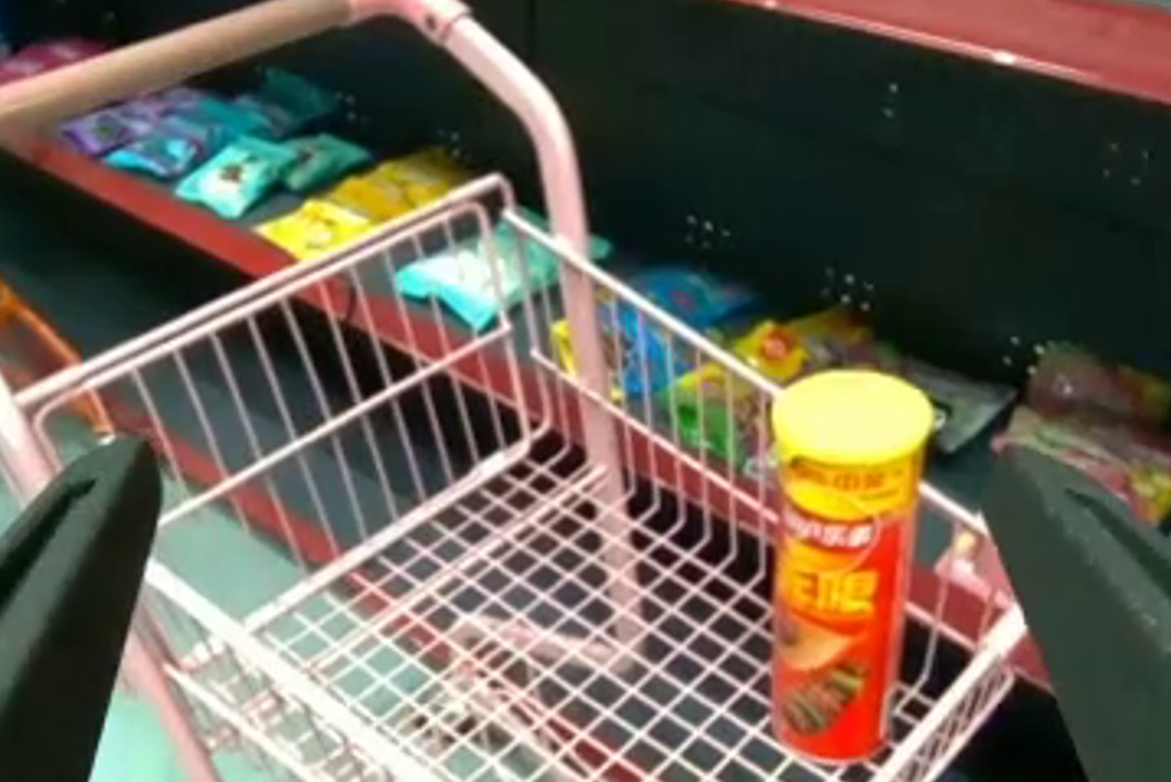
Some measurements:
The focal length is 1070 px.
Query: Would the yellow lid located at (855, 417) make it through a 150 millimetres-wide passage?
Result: Yes
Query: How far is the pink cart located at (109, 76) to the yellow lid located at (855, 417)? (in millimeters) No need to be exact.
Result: 452 millimetres
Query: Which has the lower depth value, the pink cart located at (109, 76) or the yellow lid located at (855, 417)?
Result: The yellow lid
